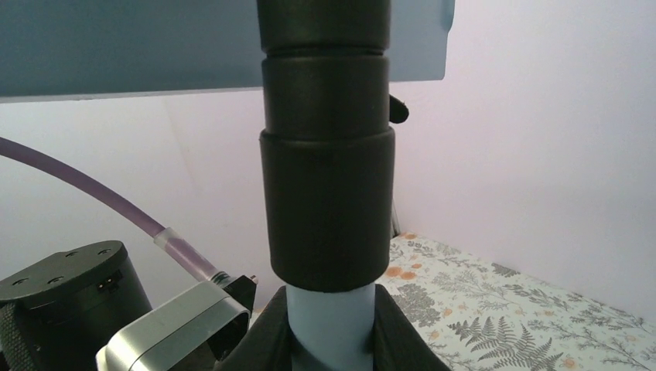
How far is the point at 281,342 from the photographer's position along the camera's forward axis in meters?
0.068

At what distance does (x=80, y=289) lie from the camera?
0.527 feet

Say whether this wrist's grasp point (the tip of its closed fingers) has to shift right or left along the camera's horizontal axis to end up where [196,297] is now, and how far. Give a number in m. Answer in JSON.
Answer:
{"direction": "left", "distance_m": 0.052}

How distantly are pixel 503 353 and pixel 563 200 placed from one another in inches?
9.72

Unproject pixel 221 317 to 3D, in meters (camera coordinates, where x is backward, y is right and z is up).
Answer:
(-0.122, -0.040, -0.048)

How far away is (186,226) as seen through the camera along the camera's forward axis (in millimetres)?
688

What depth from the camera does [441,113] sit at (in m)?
0.651

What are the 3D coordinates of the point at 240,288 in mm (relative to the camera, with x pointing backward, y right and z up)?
(-133, -36, -40)

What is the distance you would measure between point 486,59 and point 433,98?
135 millimetres

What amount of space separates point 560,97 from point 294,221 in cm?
52.9

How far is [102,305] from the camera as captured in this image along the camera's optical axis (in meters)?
0.166

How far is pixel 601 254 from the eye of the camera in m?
0.487

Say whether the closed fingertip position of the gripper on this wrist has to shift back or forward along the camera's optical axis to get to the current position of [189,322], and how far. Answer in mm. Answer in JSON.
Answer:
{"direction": "forward", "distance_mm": 21}

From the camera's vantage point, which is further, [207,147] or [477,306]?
[207,147]

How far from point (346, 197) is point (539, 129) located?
21.52 inches

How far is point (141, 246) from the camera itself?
652 millimetres

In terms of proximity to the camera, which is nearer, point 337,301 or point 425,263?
point 337,301

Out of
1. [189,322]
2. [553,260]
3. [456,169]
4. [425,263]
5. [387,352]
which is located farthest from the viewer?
[425,263]

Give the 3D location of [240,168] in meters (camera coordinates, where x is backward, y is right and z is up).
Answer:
(-0.725, -0.195, 0.043)

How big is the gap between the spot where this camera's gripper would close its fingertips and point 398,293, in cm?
61.2

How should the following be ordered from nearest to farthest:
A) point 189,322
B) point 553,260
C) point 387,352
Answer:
point 387,352 < point 189,322 < point 553,260

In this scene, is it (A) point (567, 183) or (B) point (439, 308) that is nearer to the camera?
(A) point (567, 183)

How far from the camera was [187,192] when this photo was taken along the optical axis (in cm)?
68.1

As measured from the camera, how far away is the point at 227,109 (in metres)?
0.696

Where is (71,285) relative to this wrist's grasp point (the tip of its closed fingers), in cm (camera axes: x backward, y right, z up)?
(-6.3, -12.6, -1.3)

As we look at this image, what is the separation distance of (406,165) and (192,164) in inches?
19.12

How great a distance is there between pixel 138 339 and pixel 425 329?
53.4cm
